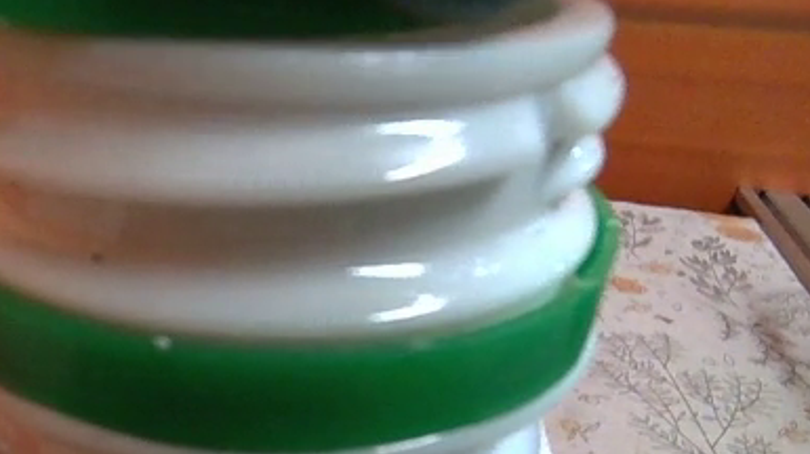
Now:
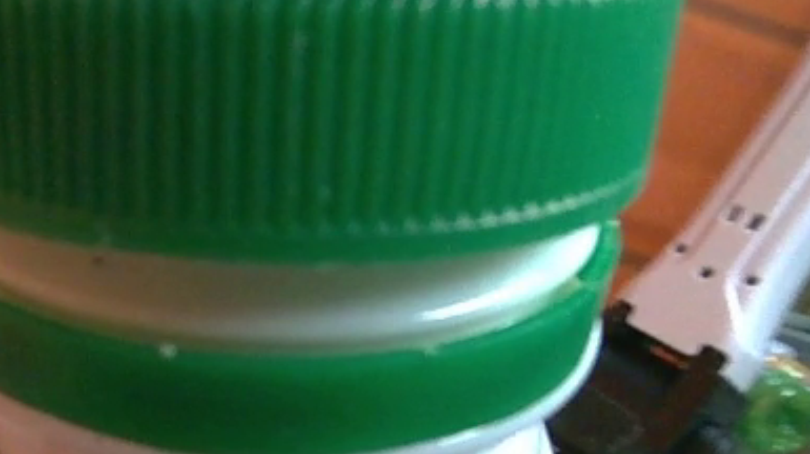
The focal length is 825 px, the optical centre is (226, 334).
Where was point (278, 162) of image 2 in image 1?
moved
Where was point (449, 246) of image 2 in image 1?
moved
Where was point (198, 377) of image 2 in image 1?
moved
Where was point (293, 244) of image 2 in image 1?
moved
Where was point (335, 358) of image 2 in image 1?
moved
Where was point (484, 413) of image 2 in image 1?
moved
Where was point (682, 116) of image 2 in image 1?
out of view
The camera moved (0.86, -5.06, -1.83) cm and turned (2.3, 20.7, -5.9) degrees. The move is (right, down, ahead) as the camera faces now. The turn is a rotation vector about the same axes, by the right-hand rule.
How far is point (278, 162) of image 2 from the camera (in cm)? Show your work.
Match in image 1: it moved, so can't triangulate
Estimated depth: about 4.5 cm
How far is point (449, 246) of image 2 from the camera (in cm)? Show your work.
Match in image 1: it moved, so can't triangulate
Estimated depth: about 4.8 cm
